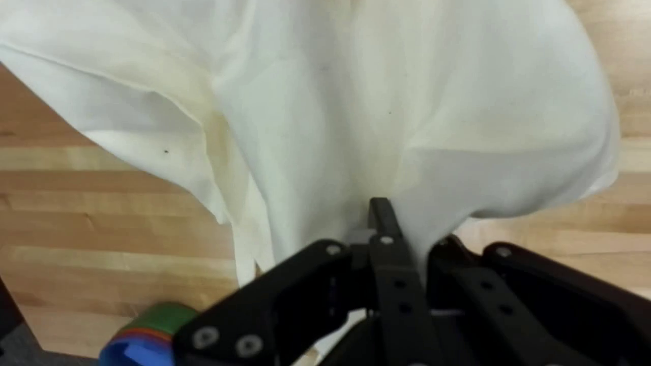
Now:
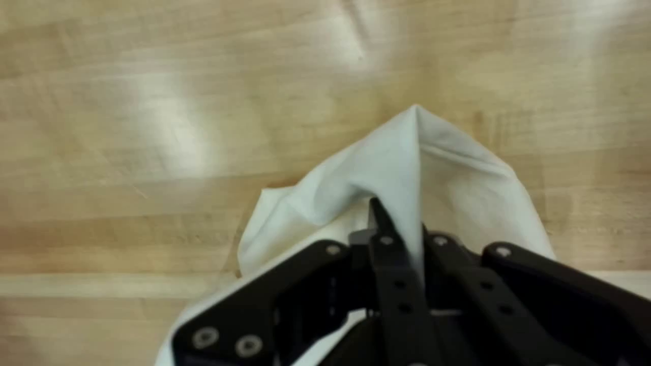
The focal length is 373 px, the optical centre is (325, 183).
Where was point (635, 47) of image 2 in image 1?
out of view
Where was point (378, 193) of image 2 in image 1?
moved
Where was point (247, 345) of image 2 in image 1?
on the gripper
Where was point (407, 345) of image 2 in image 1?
on the gripper
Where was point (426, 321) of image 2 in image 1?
on the gripper
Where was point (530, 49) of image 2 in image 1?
out of view
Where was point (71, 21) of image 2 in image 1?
out of view
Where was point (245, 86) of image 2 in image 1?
out of view
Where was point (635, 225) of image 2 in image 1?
out of view
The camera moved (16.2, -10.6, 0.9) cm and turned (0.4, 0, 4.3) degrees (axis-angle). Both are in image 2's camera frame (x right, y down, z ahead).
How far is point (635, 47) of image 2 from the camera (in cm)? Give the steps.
In image 1: out of view, so can't triangulate
Depth by eye: about 17.2 cm
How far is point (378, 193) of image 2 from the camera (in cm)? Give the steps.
In image 1: it moved, so can't triangulate
Depth by eye: about 15.9 cm
